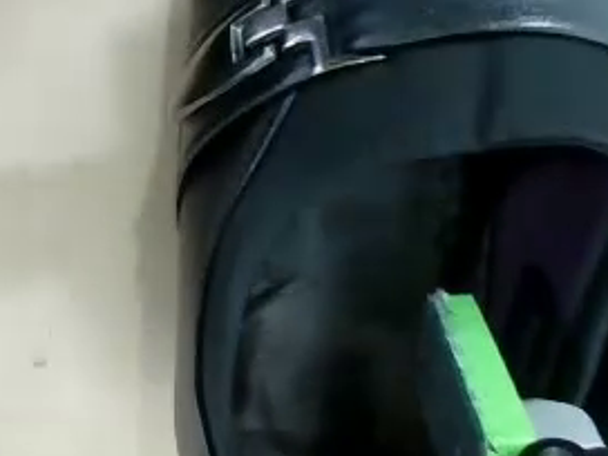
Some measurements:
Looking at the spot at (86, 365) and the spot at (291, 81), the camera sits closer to the spot at (291, 81).
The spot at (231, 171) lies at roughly 12.5 cm from the camera.
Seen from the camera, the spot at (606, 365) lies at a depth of 14.5 cm.
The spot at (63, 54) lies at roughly 18.6 cm from the camera.
